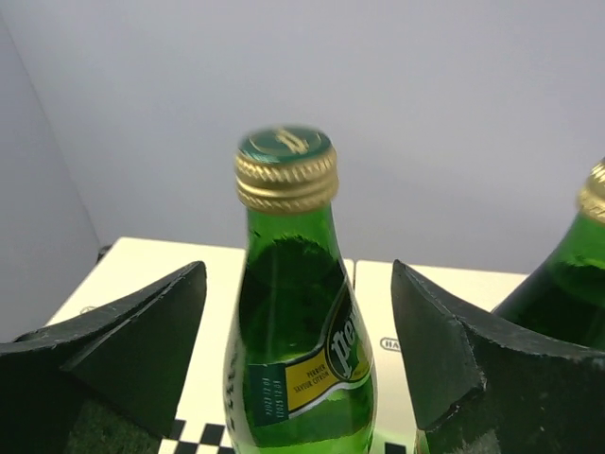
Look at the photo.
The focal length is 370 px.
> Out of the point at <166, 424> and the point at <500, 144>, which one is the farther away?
point at <500, 144>
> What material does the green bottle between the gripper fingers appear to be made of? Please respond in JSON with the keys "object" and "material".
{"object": "green bottle", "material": "glass"}
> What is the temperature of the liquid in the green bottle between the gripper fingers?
Cannot be determined from the photo.
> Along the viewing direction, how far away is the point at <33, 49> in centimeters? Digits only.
60
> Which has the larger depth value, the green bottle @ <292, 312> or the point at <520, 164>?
point at <520, 164>
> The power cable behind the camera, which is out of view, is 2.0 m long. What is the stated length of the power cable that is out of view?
The power cable is stated to be 2.0 m long.
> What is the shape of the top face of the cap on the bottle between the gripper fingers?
Round
